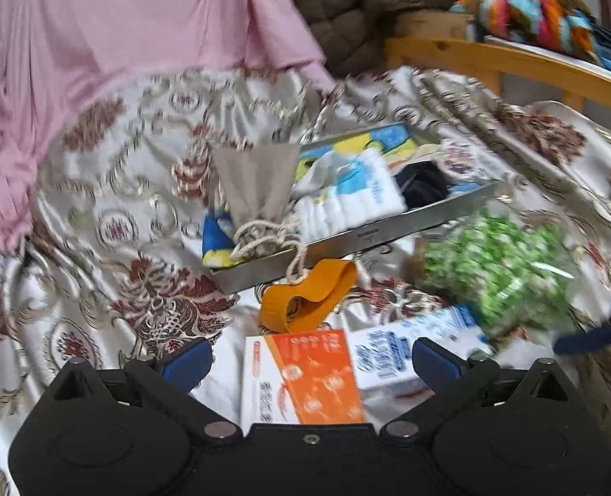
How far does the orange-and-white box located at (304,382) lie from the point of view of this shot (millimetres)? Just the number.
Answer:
185
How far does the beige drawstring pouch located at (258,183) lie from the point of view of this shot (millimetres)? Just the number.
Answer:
325
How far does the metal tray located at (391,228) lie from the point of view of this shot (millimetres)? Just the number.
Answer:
315
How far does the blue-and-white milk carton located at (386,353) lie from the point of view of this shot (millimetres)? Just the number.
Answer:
219
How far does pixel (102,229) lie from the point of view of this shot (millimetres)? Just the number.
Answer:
371
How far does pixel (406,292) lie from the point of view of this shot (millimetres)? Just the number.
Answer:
269
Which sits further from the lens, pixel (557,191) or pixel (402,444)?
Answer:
pixel (557,191)
